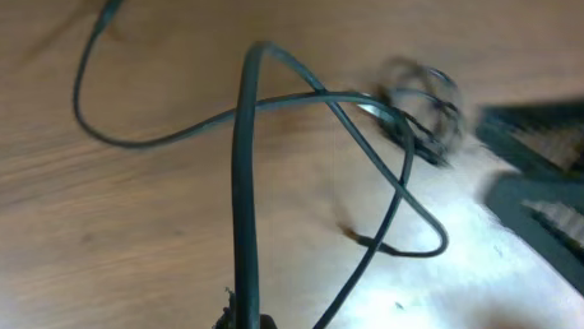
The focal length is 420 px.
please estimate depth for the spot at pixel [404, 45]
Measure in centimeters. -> 35.8 centimeters from the camera.
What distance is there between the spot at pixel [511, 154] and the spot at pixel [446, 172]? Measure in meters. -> Best guess: 0.176 meters.
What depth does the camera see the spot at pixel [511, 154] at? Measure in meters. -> The spot at pixel [511, 154] sits about 0.219 meters away.
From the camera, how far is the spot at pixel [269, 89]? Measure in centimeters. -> It's about 32.7 centimeters away.
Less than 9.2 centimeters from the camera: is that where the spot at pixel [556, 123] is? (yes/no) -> no
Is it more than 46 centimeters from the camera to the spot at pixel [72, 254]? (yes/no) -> no
